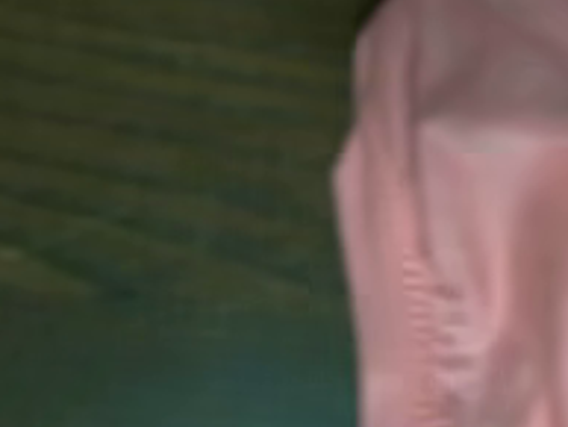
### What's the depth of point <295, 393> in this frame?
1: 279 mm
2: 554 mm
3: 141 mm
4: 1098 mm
1

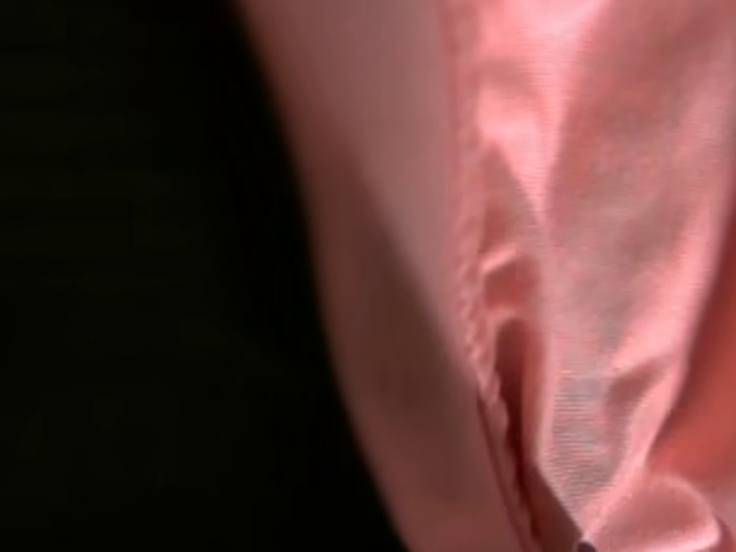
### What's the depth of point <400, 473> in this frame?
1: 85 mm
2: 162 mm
1

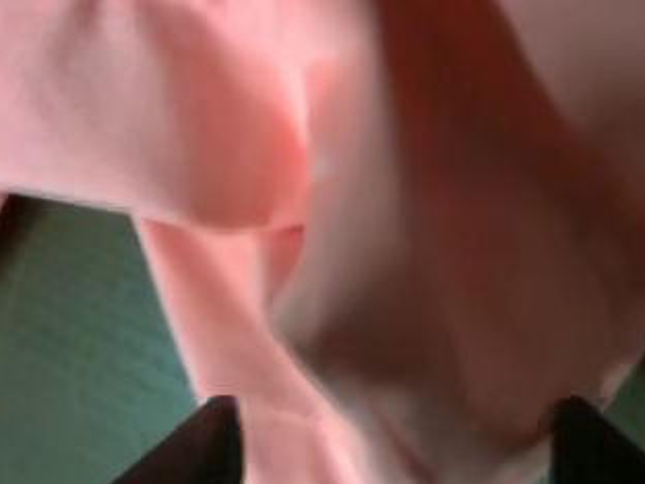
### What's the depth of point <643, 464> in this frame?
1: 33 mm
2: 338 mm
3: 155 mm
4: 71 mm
4

